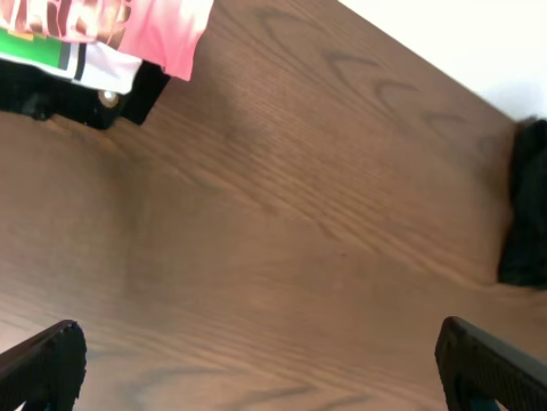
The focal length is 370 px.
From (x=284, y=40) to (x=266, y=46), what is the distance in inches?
1.26

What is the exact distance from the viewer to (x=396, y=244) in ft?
1.75

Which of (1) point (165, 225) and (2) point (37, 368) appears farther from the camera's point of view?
(1) point (165, 225)

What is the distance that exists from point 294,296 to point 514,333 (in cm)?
42.7

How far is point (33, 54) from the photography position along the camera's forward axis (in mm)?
277

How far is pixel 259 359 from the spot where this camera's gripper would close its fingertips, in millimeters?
345

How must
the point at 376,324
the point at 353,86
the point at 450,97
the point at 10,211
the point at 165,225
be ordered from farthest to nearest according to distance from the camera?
the point at 450,97
the point at 353,86
the point at 376,324
the point at 165,225
the point at 10,211

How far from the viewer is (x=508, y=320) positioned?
2.052 ft

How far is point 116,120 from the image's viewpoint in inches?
14.85

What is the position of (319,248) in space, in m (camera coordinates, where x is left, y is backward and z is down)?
(-0.057, -0.472, 0.054)

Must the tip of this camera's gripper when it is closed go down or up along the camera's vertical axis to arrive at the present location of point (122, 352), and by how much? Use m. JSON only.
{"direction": "down", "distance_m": 0.107}

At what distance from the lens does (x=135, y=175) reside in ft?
1.24

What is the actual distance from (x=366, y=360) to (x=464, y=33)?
0.50 meters

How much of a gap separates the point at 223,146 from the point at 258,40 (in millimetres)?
157

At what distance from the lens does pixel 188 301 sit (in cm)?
38.5

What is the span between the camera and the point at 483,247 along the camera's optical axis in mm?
626

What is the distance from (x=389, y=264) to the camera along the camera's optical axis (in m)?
0.52

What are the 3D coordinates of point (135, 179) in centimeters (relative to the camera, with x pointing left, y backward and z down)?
(14.4, -37.7, -2.7)

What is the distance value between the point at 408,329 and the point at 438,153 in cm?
28.2

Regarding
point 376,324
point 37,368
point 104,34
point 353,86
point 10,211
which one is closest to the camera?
point 37,368

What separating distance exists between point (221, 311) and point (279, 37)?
35.9 centimetres

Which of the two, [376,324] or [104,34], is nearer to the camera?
[104,34]

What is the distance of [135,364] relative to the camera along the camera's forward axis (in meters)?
0.35

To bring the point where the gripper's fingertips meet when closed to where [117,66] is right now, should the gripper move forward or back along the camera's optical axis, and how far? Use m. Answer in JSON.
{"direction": "forward", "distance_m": 0.221}

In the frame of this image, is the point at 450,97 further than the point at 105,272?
Yes

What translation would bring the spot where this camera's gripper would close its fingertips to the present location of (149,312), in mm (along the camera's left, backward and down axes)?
(119, -270, 73)

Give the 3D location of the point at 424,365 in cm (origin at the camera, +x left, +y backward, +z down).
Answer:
(-20.9, -52.4, 22.3)
